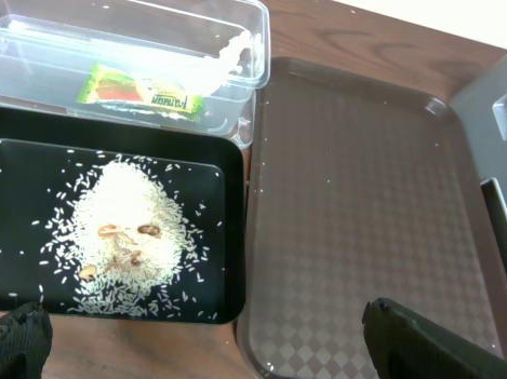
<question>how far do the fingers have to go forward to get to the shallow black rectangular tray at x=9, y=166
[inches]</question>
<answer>roughly 10 inches</answer>
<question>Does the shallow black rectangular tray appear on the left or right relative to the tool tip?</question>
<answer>left</answer>
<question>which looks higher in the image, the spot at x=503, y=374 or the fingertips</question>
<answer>the fingertips</answer>
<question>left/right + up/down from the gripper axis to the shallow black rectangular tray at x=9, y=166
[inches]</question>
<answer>left 8 inches, down 2 inches</answer>
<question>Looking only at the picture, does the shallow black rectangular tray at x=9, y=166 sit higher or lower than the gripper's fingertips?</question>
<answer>higher</answer>
